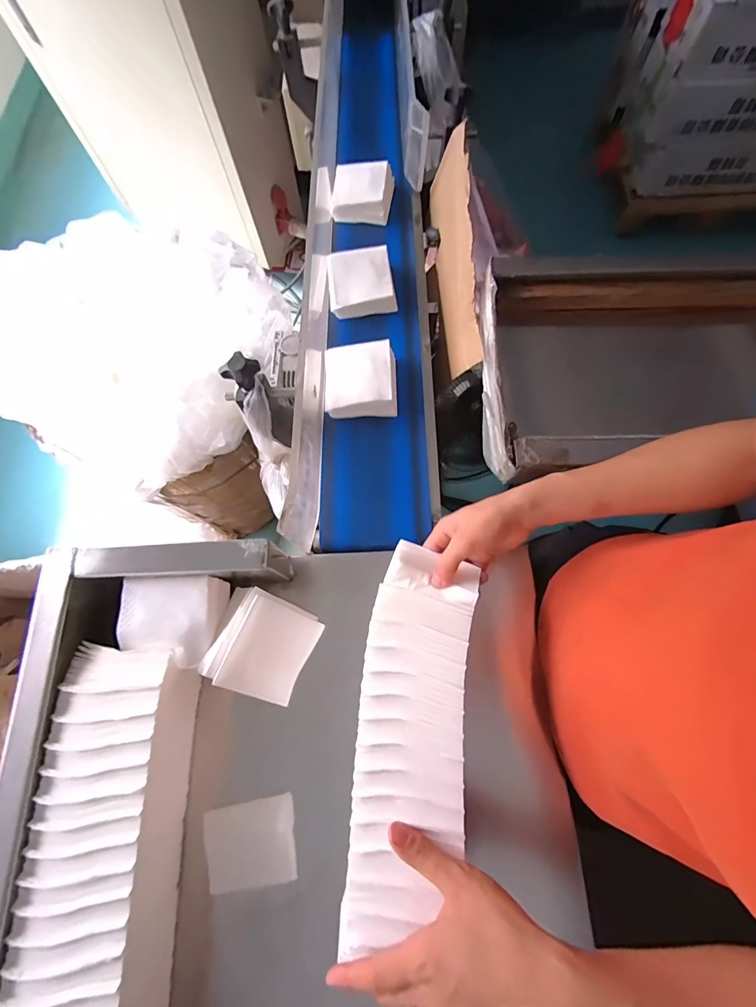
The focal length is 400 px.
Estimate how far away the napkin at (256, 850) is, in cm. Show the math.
Opposite edges: (254, 799), (254, 890)
True size ≈ 9.4 cm
Size in pixels = 890 - 799 = 91 px
Depth = focal length × true size / size in pixels = 400 × 9.4 / 91 = 41.3 cm
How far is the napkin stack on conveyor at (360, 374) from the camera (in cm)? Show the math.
Opposite edges: (360, 343), (360, 418)
True size ≈ 10.5 cm
Size in pixels = 418 - 343 = 75 px
Depth = focal length × true size / size in pixels = 400 × 10.5 / 75 = 56.0 cm
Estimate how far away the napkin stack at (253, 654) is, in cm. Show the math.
Opposite edges: (284, 600), (239, 694)
True size ≈ 11.5 cm
Size in pixels = √((284 - 239)² + (694 - 600)²) = 104 px
Depth = focal length × true size / size in pixels = 400 × 11.5 / 104 = 44.2 cm
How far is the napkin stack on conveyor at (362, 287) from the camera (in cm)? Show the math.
Opposite edges: (355, 249), (365, 316)
True size ≈ 10.5 cm
Size in pixels = √((365 - 355)² + (316 - 249)²) = 68 px
Depth = focal length × true size / size in pixels = 400 × 10.5 / 68 = 61.8 cm
